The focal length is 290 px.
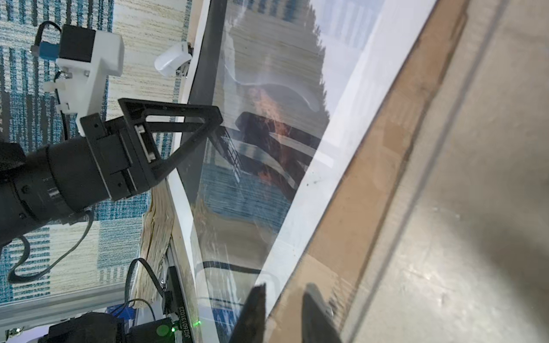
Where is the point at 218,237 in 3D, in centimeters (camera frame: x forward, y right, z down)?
(30.7, -5.6, 6.1)

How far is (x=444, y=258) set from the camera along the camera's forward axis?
4.33 inches

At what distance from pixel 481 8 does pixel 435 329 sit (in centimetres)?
11.1

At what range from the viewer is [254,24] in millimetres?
233

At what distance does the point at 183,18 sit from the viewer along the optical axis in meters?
0.51

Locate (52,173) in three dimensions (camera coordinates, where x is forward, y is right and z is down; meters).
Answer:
(0.231, -0.170, 0.000)

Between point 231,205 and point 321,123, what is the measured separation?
5.63 inches

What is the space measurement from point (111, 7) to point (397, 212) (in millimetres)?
526

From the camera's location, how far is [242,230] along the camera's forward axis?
0.26m

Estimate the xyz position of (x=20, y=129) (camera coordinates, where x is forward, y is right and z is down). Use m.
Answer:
(0.495, -0.422, -0.067)

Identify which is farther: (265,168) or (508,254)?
(265,168)

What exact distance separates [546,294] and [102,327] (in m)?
0.43

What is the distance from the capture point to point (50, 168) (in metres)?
0.23

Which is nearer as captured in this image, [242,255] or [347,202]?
[347,202]

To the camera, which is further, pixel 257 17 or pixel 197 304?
pixel 197 304

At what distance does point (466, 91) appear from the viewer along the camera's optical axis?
0.10 meters

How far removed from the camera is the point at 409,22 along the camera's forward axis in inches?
4.46

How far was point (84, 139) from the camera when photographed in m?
0.24

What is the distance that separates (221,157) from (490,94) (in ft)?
0.80

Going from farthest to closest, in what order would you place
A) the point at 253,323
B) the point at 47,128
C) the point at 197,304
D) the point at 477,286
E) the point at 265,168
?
the point at 47,128
the point at 197,304
the point at 265,168
the point at 477,286
the point at 253,323

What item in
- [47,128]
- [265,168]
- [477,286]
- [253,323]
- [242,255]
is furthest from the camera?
[47,128]

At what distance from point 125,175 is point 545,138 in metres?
0.24

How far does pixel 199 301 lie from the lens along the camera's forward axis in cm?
36.0
